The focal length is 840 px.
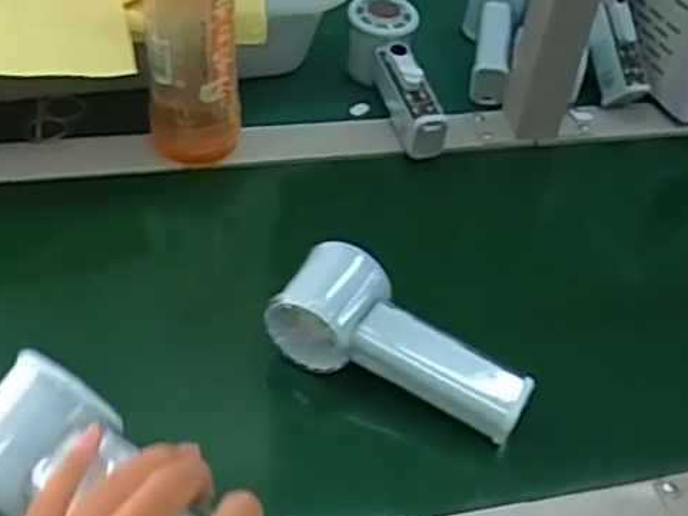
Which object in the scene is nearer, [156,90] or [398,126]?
[156,90]

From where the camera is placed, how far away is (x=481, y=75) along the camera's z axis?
0.689 m

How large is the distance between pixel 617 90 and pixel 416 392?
35.3cm

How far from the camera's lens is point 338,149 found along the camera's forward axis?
0.663 metres

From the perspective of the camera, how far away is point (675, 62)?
68.2 centimetres

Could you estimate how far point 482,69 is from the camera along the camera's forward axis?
0.686 meters

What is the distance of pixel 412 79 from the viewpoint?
0.649 meters

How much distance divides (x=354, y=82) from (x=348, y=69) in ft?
0.041

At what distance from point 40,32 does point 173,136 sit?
0.352 feet

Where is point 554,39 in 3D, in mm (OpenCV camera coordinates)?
(152, -158, 604)

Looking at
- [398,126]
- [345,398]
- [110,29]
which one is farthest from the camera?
[398,126]

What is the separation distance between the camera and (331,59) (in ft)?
2.370

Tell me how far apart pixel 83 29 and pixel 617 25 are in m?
0.423

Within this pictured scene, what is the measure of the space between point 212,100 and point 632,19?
375 millimetres

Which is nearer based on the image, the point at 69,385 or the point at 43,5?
the point at 69,385

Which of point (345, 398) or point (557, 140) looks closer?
point (345, 398)

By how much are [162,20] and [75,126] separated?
14.2cm

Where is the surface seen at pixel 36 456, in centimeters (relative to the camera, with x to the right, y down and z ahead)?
(-13.0, 8.4, 35.9)

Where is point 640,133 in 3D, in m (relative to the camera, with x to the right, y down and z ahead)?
(0.242, -0.102, 0.685)

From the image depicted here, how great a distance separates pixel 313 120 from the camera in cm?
70.8

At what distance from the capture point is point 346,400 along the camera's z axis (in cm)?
51.0

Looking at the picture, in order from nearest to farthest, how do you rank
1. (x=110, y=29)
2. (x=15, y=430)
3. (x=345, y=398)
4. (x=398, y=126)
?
1. (x=15, y=430)
2. (x=345, y=398)
3. (x=110, y=29)
4. (x=398, y=126)

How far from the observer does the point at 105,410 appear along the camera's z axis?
37.7 centimetres
